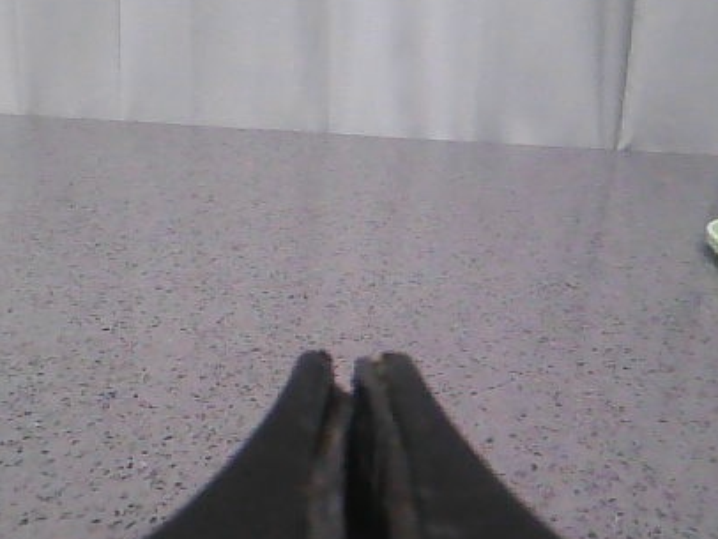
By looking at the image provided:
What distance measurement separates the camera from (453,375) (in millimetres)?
356

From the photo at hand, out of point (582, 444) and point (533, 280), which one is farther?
point (533, 280)

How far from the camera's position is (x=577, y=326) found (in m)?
0.407

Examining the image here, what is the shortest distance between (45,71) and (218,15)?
0.160 meters

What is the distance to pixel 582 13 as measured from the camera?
2.371 feet

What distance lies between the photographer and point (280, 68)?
2.443 ft

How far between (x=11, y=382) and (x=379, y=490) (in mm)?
275

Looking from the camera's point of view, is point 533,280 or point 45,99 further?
point 45,99

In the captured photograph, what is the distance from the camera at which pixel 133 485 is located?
0.279 metres

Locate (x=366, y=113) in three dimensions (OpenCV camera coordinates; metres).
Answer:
(0.007, -0.138, 0.760)

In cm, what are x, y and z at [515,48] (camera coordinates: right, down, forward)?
(13.5, -19.0, 73.6)

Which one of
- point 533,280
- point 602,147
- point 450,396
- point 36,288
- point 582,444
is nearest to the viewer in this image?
point 582,444

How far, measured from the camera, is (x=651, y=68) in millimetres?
736

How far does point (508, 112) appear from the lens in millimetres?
758

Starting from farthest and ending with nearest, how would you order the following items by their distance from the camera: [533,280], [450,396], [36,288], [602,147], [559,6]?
[602,147], [559,6], [533,280], [36,288], [450,396]

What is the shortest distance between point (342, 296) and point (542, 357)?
0.104 meters

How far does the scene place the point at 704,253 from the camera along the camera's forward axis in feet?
1.684

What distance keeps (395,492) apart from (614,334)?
0.334 meters

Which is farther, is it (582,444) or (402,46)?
(402,46)

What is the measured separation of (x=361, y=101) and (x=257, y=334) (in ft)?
1.364

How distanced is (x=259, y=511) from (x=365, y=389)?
34 mm

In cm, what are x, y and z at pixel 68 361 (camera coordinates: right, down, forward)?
(-11.6, 3.7, 35.3)

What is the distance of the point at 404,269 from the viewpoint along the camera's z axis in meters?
0.462
